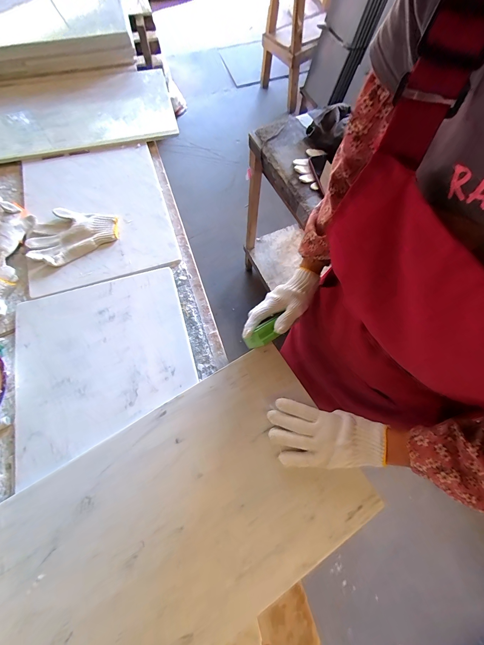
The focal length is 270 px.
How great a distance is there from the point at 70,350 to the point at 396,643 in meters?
1.476

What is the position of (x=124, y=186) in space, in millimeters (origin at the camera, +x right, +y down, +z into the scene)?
(-283, -329, 650)

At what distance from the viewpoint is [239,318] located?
1.467 metres

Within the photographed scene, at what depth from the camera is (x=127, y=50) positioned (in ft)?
2.684

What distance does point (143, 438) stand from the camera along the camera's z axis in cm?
42.7

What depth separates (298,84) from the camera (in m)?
2.004

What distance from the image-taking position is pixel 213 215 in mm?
1770

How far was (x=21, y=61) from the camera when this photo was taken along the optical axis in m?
0.766

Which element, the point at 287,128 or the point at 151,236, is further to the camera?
the point at 287,128

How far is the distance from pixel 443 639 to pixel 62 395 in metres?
1.553

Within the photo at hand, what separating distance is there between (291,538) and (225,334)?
105.0 centimetres

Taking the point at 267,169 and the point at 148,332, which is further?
the point at 267,169

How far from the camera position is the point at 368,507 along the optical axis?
0.398 meters

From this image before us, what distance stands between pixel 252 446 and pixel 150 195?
0.597 m

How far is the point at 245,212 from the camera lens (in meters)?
1.802

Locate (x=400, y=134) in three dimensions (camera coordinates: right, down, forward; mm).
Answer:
(106, -126, 181)

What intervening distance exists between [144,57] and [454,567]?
2.914 meters

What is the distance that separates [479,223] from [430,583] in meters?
1.546

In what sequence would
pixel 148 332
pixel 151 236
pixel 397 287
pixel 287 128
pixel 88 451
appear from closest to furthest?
pixel 397 287, pixel 88 451, pixel 148 332, pixel 151 236, pixel 287 128

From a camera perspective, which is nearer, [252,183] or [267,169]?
[267,169]

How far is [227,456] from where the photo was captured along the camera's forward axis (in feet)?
1.385

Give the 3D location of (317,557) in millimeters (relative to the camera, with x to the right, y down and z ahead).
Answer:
(105, 328, 375)

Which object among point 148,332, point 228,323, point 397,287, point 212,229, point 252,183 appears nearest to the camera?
point 397,287
